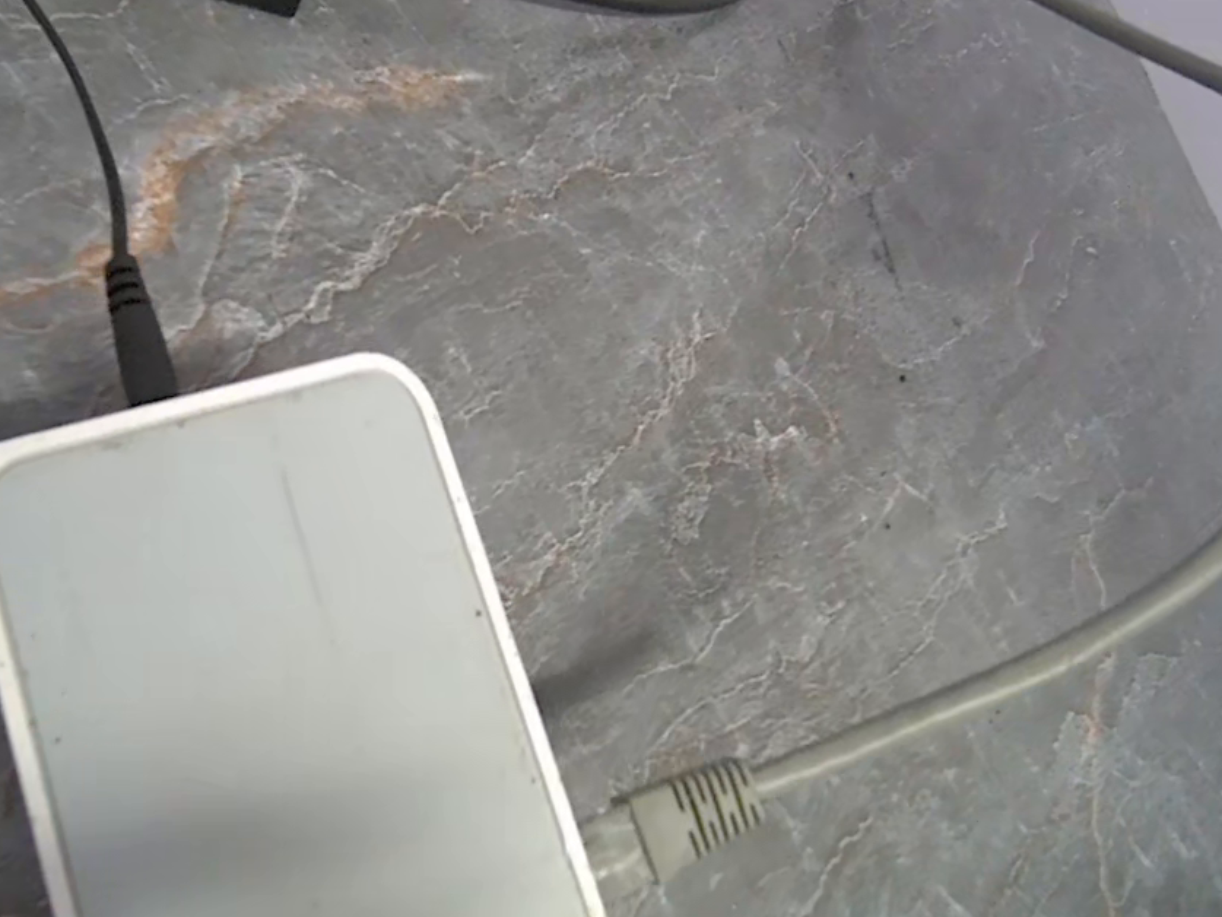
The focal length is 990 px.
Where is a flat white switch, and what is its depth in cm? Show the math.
Pixel: (282, 703)
Edges: (36, 854), (543, 727)
Size in pixels = sqrt((543 - 36)^2 + (854 - 727)^2) = 523 px
Real size: about 7.5 cm
Distance from the camera = focal length * real size / size in pixels = 990 * 7.5 / 523 = 14.2 cm
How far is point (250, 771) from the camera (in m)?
0.140
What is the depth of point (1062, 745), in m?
0.300
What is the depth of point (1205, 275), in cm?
50.4
